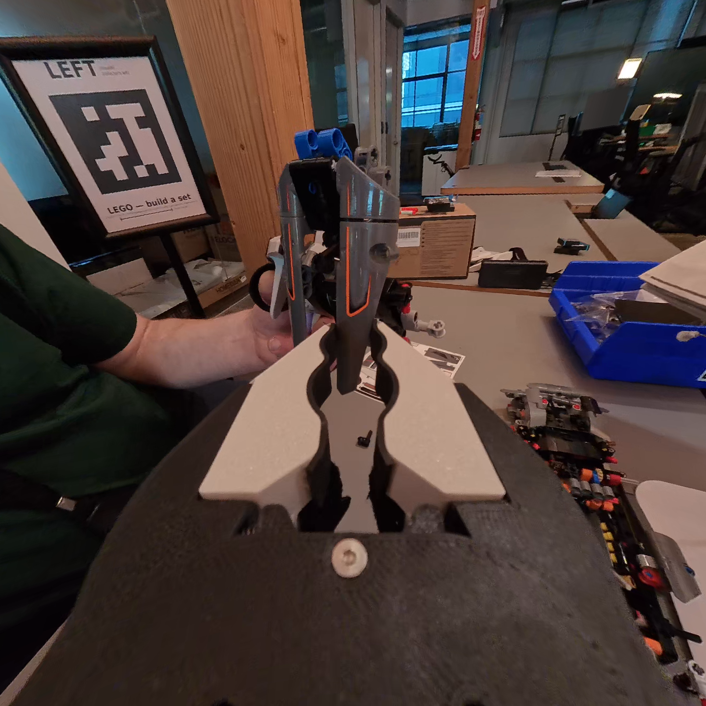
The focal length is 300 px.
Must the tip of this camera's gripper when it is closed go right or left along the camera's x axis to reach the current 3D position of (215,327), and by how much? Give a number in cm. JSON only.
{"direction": "left", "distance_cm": 16.4}

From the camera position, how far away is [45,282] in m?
0.31

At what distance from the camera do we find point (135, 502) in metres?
0.06

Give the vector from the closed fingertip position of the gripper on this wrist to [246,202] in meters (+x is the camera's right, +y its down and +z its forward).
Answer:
(-0.240, -0.324, 0.515)

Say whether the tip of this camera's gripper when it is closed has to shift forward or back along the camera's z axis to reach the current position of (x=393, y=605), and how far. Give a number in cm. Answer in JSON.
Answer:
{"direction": "back", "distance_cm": 10.8}

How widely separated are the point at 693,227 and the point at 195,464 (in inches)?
113.73

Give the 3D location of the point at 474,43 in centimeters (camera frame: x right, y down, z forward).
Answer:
(148.0, -376.3, 360.7)

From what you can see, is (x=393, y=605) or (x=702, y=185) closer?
(x=393, y=605)

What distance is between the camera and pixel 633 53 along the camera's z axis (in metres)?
4.51

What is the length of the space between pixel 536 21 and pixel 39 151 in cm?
701.9

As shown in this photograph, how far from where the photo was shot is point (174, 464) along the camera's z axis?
0.07 meters

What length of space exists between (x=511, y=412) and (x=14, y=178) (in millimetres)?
2109

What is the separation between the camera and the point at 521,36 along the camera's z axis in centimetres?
486.5

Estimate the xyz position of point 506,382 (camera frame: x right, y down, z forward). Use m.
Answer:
(0.227, 0.044, 0.438)

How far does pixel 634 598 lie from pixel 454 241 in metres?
0.63

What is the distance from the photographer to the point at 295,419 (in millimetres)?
81

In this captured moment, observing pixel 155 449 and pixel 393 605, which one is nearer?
pixel 393 605

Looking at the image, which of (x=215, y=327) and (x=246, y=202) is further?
(x=246, y=202)

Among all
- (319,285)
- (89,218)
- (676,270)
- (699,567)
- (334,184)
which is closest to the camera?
(334,184)

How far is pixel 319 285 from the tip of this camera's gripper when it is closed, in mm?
27

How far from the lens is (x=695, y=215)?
1.81m

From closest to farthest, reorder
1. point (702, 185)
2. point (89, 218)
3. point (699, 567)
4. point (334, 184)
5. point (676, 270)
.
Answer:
1. point (334, 184)
2. point (699, 567)
3. point (676, 270)
4. point (89, 218)
5. point (702, 185)

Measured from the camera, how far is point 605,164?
407.1 cm

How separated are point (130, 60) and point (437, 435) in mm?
822

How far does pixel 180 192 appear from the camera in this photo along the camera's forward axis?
646 mm

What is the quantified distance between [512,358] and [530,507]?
0.48 metres

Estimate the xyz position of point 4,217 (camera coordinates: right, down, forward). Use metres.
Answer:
(-1.353, -0.527, 1.149)
